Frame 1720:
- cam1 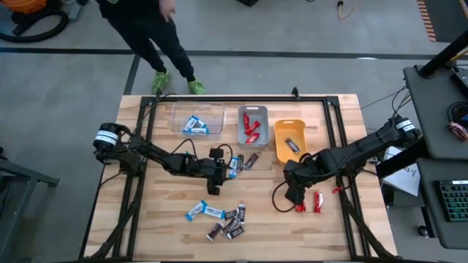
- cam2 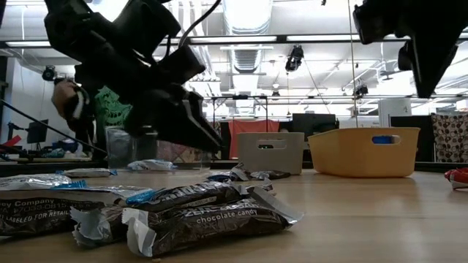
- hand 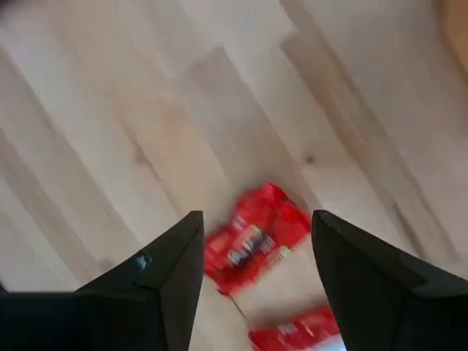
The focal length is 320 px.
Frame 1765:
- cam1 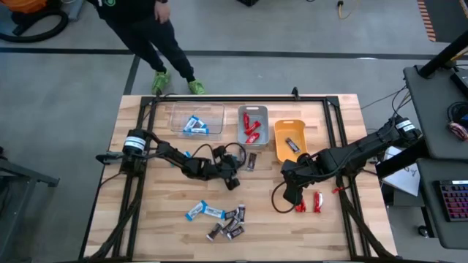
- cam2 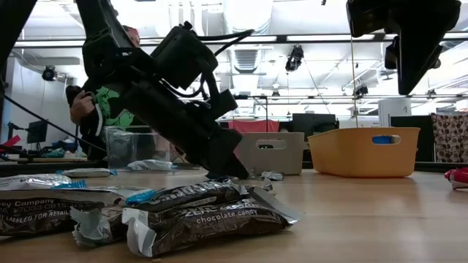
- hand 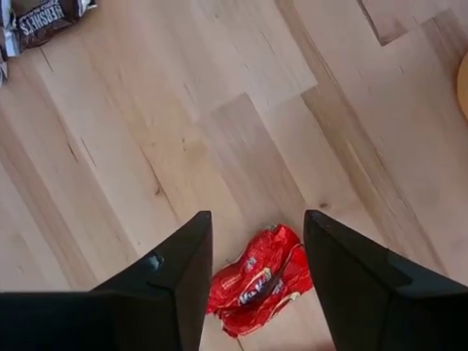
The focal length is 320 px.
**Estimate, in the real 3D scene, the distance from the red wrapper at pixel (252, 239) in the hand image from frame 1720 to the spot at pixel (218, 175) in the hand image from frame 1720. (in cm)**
5.0 cm.

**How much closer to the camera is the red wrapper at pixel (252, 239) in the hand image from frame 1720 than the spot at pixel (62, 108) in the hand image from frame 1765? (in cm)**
3.4 cm.

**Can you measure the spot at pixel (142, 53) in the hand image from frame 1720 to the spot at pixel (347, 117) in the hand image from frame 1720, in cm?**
14.0 cm.

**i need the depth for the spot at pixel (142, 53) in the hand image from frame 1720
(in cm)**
21.2 cm.

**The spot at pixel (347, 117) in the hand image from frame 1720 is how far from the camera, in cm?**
19.8 cm.

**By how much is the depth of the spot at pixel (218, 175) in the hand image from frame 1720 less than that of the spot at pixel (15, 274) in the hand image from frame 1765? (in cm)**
5.1 cm.

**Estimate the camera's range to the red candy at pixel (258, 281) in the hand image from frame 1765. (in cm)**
21.3 cm.

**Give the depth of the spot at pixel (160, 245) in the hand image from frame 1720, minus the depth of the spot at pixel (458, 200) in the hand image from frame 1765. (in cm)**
-12.0 cm.

